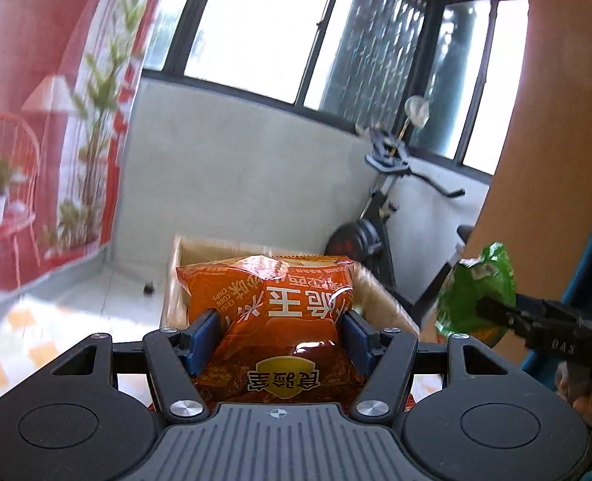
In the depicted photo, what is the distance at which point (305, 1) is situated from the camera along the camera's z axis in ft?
5.00

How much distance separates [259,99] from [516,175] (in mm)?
1422

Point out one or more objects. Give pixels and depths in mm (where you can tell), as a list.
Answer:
- open cardboard box [184,259]
- orange corn chips bag [281,319]: 129 mm

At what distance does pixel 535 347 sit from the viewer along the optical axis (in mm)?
239

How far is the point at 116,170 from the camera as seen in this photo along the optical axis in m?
1.22

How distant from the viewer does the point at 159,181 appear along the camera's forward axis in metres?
1.53

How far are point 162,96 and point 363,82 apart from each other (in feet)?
4.14

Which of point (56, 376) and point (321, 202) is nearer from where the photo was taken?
point (56, 376)

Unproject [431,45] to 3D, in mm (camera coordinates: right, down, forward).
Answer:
(998, -1407, 1815)

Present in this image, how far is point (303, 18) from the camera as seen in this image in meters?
1.57

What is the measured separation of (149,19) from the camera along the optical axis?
3.264 feet

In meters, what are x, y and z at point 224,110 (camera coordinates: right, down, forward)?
(-0.366, -0.675, 1.506)

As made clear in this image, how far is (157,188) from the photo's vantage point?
1.54 m

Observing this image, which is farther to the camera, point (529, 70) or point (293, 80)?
point (293, 80)

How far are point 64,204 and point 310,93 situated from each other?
1.48 metres

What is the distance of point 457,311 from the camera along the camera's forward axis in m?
0.28

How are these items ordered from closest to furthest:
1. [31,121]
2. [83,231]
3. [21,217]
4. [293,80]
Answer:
[31,121]
[21,217]
[83,231]
[293,80]

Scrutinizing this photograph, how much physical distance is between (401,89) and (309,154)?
2.996 ft
